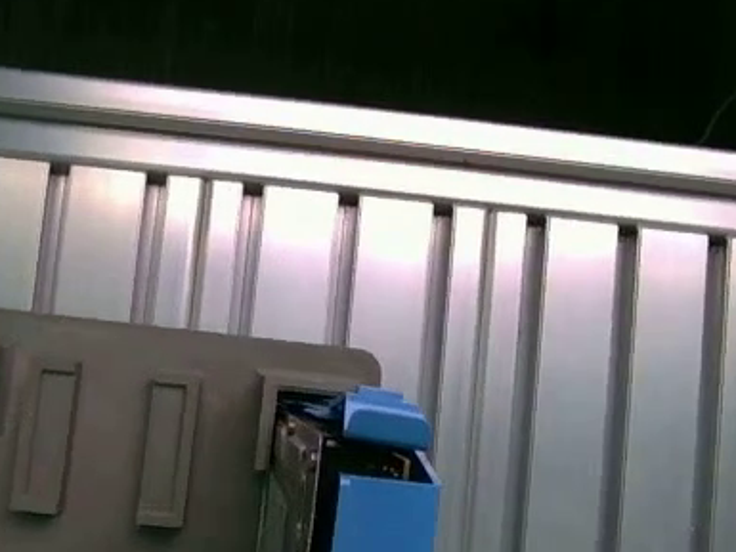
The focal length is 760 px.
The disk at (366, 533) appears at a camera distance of 14.4 centimetres.
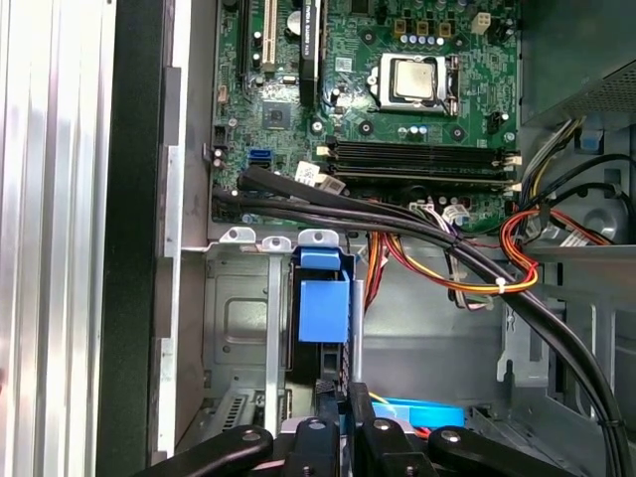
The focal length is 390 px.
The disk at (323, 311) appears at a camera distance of 16.3 centimetres.
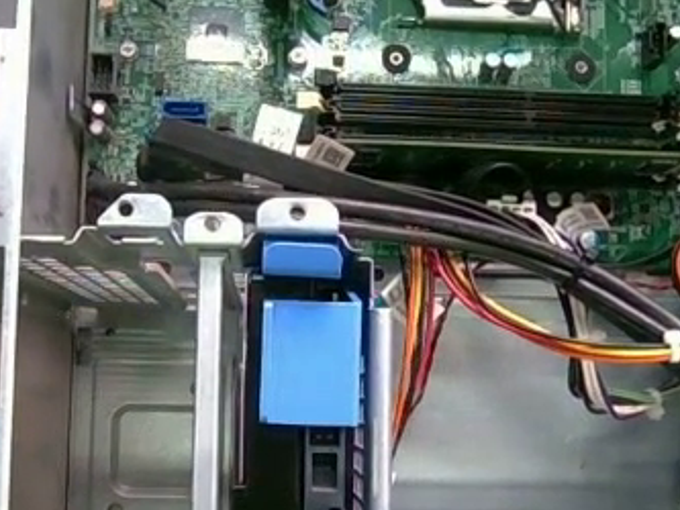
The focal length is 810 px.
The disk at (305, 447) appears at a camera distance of 16.9 centimetres.
